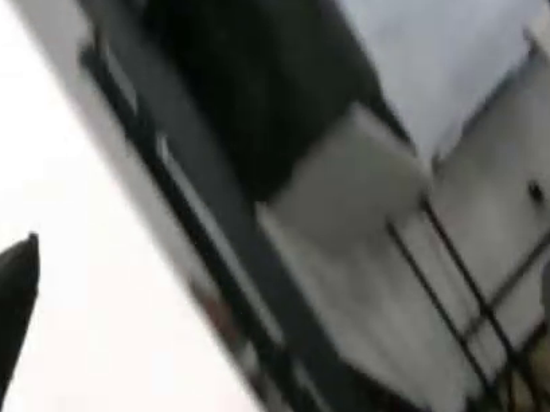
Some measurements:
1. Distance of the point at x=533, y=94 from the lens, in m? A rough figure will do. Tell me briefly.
Approximately 2.9 m.
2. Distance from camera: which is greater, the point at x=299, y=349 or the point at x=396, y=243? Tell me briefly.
Looks like the point at x=396, y=243.
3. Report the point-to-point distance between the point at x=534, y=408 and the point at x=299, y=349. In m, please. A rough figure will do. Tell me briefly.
Straight line: 1.8 m.
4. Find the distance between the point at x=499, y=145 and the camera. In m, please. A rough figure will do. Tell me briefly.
Somewhere near 2.9 m.
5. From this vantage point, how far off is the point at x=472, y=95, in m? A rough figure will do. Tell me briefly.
The depth is 2.8 m.
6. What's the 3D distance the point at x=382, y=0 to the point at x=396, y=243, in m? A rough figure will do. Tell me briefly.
I'd say 0.7 m.
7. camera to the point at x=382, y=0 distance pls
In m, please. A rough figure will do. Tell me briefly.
Looks like 2.8 m.
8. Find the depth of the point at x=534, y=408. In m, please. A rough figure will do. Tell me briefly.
That's 2.3 m.
